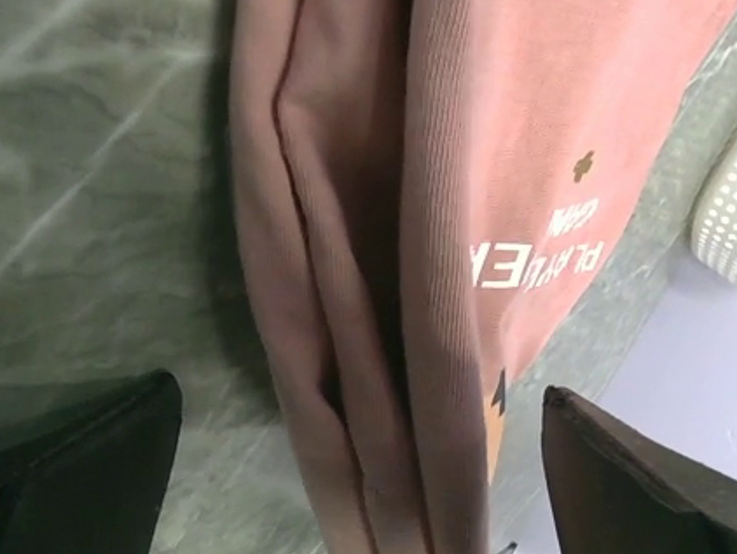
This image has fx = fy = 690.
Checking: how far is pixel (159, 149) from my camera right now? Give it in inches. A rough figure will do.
5 in
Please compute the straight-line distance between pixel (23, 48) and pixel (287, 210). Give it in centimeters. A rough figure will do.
5 cm
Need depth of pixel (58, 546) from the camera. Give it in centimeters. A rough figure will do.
9 cm
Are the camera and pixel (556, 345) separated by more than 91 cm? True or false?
false
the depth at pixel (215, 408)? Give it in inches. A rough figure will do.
7 in
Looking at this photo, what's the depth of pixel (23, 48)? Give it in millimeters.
94 mm
